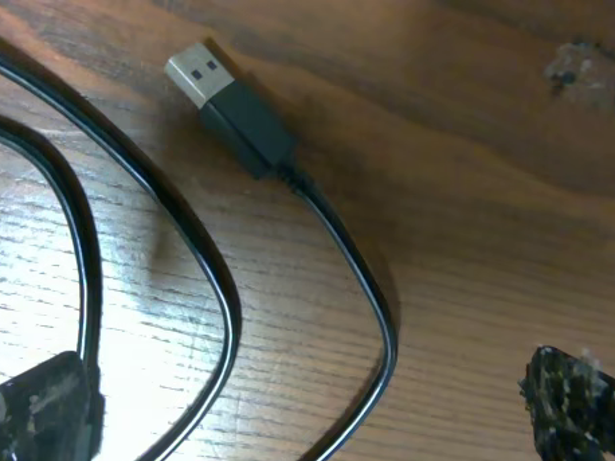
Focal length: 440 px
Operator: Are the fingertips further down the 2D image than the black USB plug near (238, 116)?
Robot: yes
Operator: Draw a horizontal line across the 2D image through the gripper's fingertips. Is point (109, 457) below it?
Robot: yes
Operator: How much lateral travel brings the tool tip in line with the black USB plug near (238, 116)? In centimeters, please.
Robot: left by 1.5
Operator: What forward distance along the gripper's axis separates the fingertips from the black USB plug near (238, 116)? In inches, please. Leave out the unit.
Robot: 1.4
